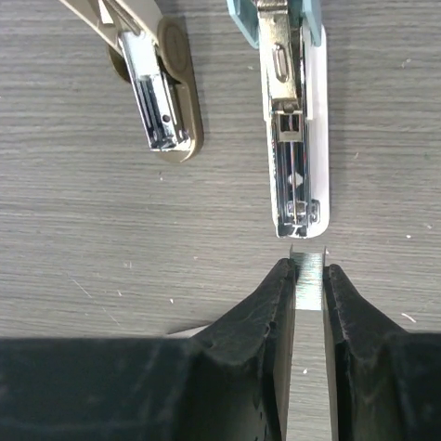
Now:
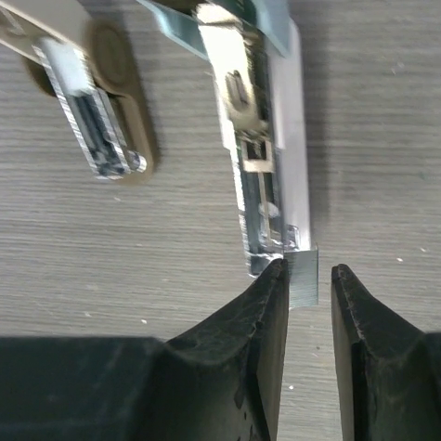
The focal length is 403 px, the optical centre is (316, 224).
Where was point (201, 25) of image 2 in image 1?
[258, 8]
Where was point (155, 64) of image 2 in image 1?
[207, 59]
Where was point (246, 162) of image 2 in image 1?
[280, 134]
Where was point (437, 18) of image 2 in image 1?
[437, 22]
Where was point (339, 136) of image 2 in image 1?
[356, 121]
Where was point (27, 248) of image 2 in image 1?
[74, 226]
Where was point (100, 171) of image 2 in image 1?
[155, 147]
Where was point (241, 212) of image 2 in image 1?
[273, 180]
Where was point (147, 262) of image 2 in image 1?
[181, 239]
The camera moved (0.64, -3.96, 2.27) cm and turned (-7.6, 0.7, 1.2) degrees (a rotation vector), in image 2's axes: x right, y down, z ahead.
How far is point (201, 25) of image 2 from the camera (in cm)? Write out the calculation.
Match in image 1: (258, 8)
Lens distortion: small
With the camera's turn undone = (258, 8) rotated by (7.6, -0.7, -1.2) degrees = (242, -66)
Shift in y = -66 - 25 = -91 px
Pixels from centre = -66 - 224 = -290 px
Depth = (focal length * move down - pixels from centre * move ahead) / shift = (403 * (-3.96) - (-290) * 2.27) / (-91) = (-1595.88 - (-658.3)) / (-91) = -937.58 / (-91) = 10.3 cm
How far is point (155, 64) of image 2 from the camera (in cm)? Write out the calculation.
Match in image 1: (207, 59)
Lens distortion: small
With the camera's turn undone = (207, 59) rotated by (7.6, -0.7, -1.2) degrees = (190, -6)
Shift in y = -6 - 64 = -70 px
Pixels from centre = -6 - 224 = -230 px
Depth = (focal length * move down - pixels from centre * move ahead) / shift = (403 * (-3.96) - (-230) * 2.27) / (-70) = (-1595.88 - (-522.1)) / (-70) = -1073.78 / (-70) = 15.3 cm
